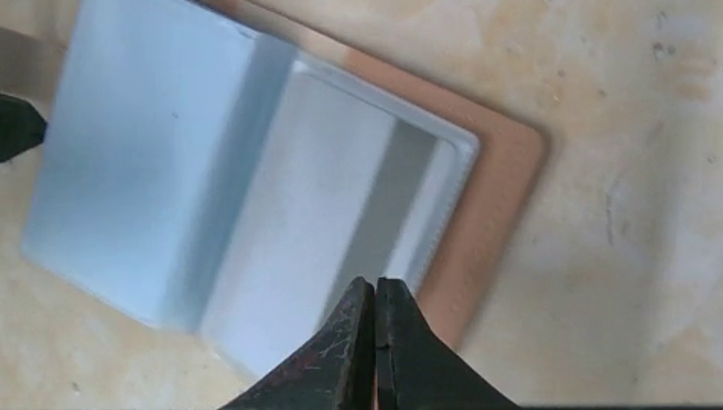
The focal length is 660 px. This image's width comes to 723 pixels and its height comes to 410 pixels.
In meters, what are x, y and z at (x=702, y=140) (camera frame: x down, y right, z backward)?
(-0.014, 0.076, -0.141)

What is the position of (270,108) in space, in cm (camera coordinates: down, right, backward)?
(-2.7, -2.5, -18.4)

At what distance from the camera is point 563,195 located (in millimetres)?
157

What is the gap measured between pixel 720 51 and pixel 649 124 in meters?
0.02

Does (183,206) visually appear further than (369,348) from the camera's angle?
Yes

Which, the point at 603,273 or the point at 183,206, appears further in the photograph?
the point at 183,206

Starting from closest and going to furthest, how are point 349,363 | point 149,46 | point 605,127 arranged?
point 349,363 < point 605,127 < point 149,46

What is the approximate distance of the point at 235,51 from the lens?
0.576 ft

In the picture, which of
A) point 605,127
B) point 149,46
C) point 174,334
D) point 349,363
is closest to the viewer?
point 349,363

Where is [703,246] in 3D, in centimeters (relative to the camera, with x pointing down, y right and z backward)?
(0.9, 7.7, -14.3)

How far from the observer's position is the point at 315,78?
0.586 ft

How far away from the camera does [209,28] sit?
17.8 centimetres

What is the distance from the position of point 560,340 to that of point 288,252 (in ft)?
0.25

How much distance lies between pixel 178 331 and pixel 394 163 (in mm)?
89

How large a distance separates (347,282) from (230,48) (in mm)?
70

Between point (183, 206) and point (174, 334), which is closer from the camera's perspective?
point (183, 206)

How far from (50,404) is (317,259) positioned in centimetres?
14.7

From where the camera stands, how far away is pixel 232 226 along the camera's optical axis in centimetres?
19.5

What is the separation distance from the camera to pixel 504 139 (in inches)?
6.44

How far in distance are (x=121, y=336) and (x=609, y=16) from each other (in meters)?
0.19

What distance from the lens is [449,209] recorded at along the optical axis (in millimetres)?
168

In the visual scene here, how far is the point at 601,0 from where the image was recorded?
0.490 feet

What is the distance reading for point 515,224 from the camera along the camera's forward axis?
16.4 centimetres
